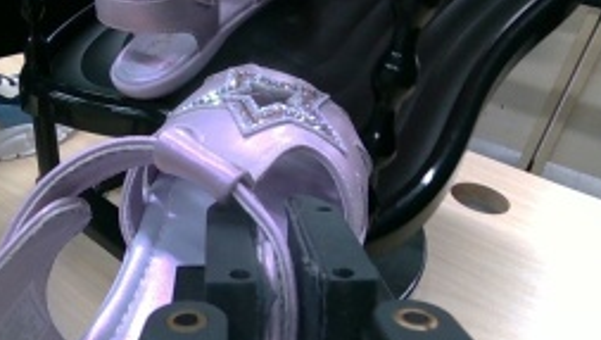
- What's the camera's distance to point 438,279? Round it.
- 38 cm
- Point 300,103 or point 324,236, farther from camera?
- Point 300,103
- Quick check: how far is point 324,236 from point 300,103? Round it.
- 7 cm
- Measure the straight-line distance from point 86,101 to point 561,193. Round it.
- 43 cm
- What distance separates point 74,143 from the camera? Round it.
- 45 cm
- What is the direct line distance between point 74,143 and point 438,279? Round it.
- 33 cm
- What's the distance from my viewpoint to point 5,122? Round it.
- 40 cm
